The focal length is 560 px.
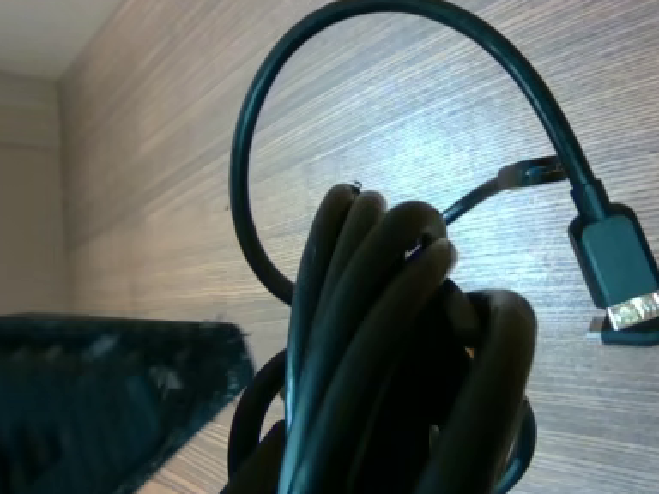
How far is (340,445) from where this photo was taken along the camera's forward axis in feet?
0.220

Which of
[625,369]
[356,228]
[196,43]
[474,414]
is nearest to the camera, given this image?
[474,414]

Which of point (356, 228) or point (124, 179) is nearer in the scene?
point (356, 228)

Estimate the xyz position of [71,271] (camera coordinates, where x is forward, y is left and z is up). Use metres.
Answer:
(0.896, 0.405, -0.039)

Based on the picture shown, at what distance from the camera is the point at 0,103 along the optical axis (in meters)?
0.868

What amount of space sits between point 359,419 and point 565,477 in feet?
0.849

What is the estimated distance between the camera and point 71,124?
34.36 inches

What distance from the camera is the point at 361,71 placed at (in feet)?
1.256

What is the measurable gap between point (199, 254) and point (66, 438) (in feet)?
1.537

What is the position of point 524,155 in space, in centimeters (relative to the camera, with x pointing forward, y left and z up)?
(29.0, -10.4, 4.9)

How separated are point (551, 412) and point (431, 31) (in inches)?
9.05

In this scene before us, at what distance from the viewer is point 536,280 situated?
0.942 feet

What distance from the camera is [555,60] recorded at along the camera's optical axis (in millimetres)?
275

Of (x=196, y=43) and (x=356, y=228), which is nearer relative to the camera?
(x=356, y=228)

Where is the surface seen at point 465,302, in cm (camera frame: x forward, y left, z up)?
(8.4, -2.1, -0.9)

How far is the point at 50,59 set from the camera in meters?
0.843

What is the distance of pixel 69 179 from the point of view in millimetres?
889

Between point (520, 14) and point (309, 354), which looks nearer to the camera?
point (309, 354)

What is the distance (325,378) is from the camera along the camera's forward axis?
7.3 cm

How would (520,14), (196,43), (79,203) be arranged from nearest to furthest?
(520,14)
(196,43)
(79,203)

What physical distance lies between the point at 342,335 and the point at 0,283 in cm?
91.5

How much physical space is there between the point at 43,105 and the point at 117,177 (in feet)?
0.921

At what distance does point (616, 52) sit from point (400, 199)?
0.151 metres
